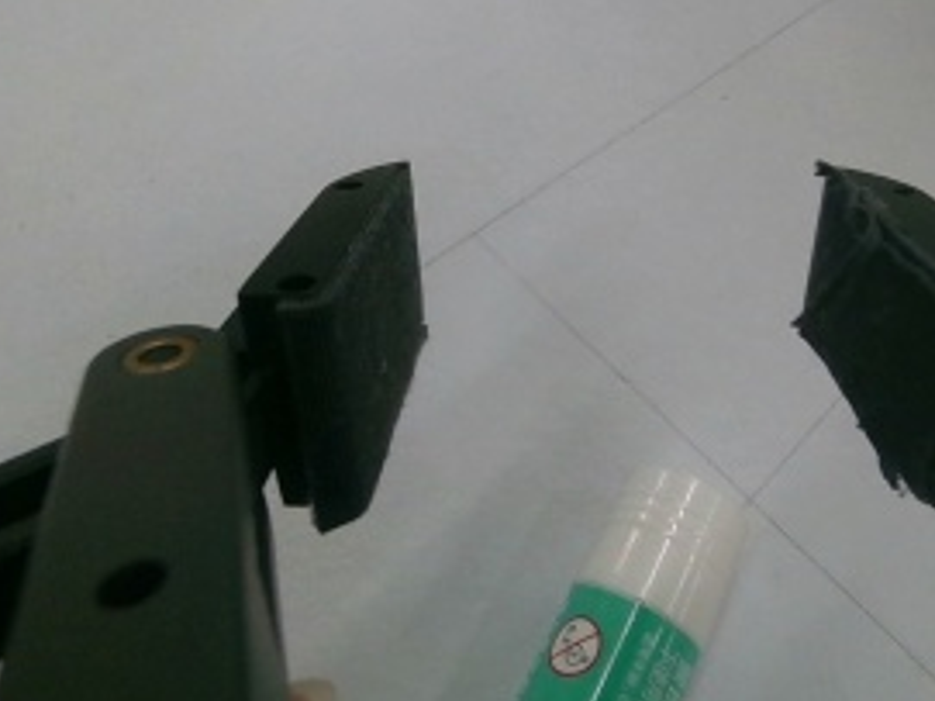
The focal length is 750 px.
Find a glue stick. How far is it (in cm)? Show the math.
Location: (650, 592)
Opposite edges: (577, 579), (707, 635)
Apparent size = sqrt((707 - 577)^2 + (635 - 579)^2) = 142 px
True size ≈ 2.4 cm
Depth = focal length * true size / apparent size = 750 * 2.4 / 142 = 12.7 cm
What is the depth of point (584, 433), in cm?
16.7
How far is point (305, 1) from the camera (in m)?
0.23
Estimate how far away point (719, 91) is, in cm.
23.3
